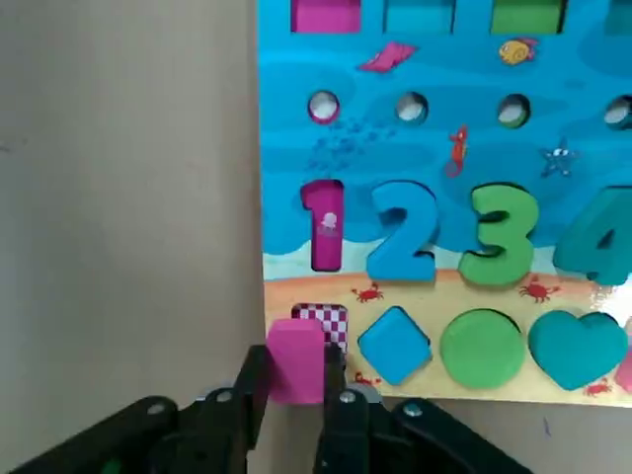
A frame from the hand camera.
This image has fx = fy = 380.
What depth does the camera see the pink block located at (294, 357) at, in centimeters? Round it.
15 centimeters
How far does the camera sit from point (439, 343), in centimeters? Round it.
16 centimeters
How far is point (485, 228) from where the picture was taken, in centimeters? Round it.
15 centimeters
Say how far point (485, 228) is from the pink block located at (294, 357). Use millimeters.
89 millimeters
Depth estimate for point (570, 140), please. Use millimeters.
140 millimeters
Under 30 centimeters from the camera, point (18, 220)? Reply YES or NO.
YES
